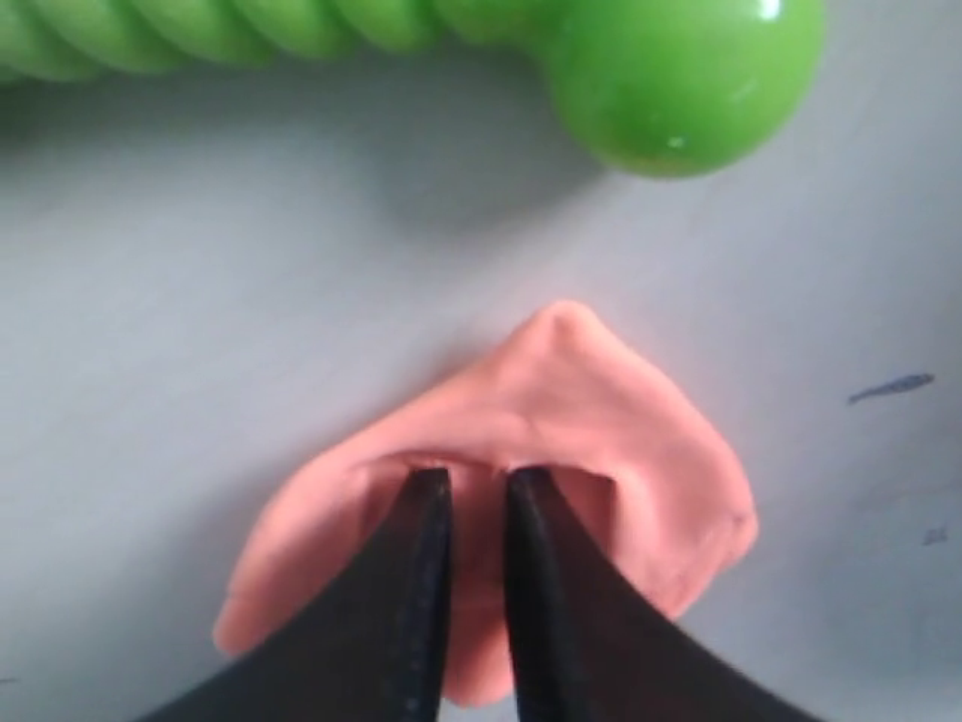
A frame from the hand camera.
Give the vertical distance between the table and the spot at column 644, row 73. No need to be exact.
roughly 3 cm

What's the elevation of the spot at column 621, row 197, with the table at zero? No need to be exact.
roughly 0 cm

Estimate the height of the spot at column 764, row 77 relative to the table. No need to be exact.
roughly 3 cm

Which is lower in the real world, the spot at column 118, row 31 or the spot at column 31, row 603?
the spot at column 31, row 603

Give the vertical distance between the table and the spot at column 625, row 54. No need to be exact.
roughly 3 cm

